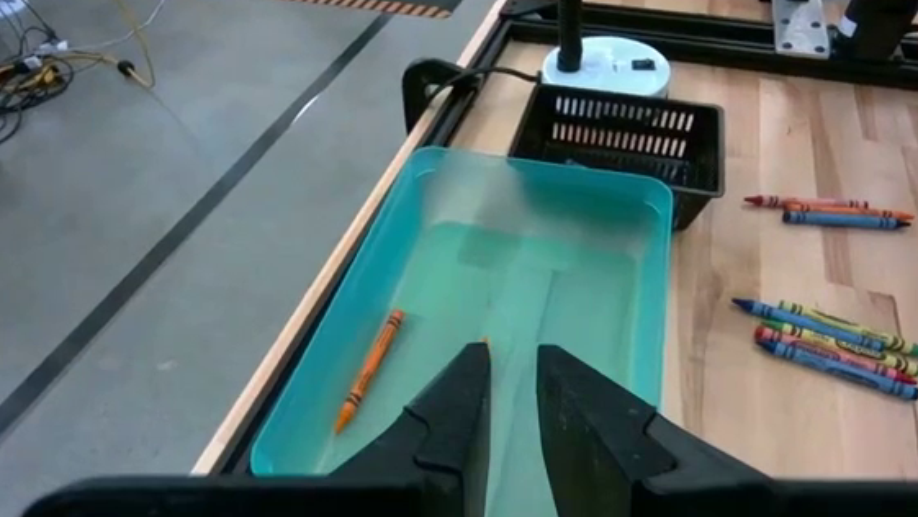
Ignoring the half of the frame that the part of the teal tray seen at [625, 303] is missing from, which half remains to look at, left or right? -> right
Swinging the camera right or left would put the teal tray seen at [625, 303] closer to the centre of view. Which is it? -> right
